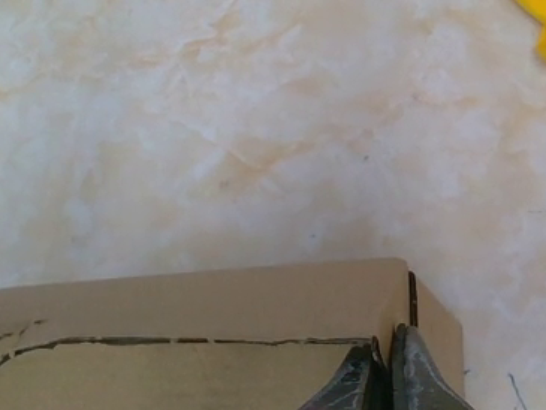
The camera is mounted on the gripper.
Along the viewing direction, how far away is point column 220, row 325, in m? 0.178 metres.
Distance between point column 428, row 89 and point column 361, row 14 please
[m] 0.068 metres.
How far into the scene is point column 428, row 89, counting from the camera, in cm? 37.8 centimetres.
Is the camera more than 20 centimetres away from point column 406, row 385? No.
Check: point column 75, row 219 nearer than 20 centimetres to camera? No.
